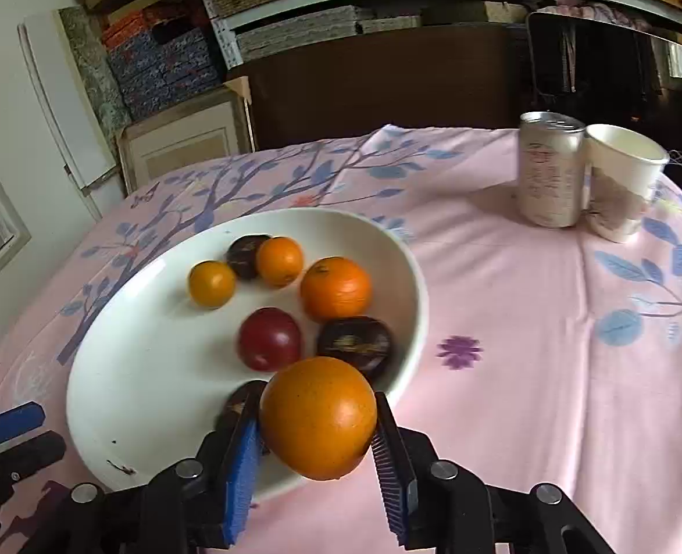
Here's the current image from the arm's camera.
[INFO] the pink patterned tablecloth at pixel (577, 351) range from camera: 17.7 cm.
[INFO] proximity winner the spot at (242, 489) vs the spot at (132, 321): The spot at (242, 489).
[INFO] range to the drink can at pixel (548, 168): 24.0 cm.
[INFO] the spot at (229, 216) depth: 40.6 cm.
